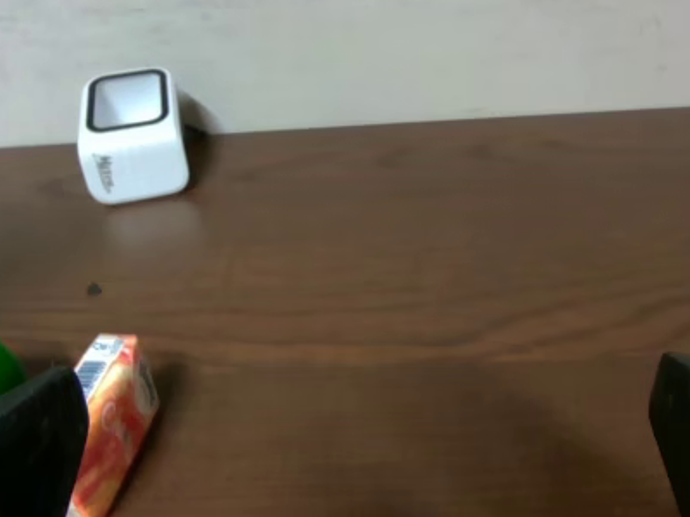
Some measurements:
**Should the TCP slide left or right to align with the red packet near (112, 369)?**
Left.

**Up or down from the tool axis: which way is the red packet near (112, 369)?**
Down.

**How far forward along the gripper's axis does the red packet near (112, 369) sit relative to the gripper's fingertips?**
13.0 cm.

